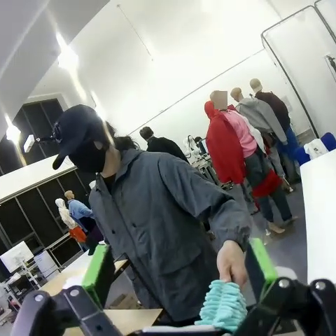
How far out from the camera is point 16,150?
5629 mm

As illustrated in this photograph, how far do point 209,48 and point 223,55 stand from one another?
296mm

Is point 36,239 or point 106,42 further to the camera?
point 36,239

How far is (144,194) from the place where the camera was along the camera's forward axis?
78.3cm

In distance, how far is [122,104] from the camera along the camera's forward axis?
5.40 m

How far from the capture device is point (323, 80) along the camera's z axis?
2.70 metres

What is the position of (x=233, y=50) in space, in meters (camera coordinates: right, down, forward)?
(1.164, -2.112, 4.065)

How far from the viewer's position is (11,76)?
1.80 m

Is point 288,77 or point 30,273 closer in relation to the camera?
point 288,77

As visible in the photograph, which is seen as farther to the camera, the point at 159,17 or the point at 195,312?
the point at 159,17

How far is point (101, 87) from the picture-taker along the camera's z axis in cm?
543.1

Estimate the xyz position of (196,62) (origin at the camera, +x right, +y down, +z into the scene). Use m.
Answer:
(0.529, -1.989, 4.423)

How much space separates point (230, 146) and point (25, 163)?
542.6 centimetres

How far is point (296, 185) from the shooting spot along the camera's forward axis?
3041 millimetres

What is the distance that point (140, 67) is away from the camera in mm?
4894

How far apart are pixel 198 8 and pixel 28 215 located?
624.2cm

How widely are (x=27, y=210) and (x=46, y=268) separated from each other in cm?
179.7
